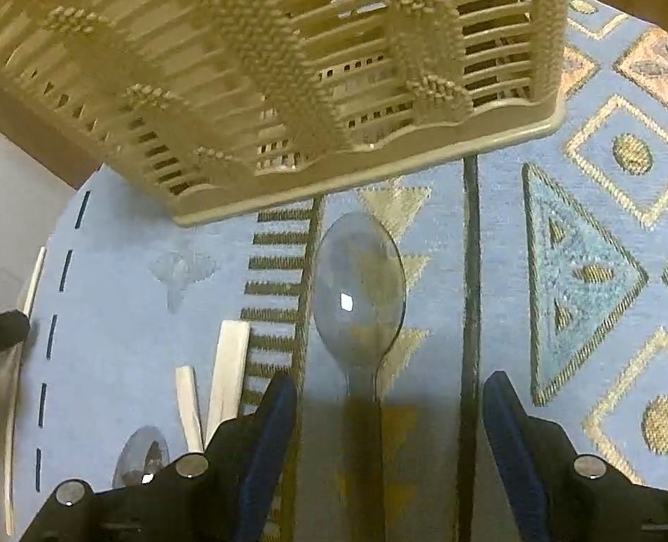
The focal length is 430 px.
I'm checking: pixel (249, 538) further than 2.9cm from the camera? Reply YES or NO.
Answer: YES
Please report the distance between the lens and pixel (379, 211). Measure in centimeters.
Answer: 16.3cm
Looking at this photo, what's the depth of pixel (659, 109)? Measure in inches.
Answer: 5.3in
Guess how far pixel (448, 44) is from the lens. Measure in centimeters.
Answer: 11.1cm
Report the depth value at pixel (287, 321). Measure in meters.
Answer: 0.162m
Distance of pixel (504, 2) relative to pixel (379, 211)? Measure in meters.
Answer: 0.089m
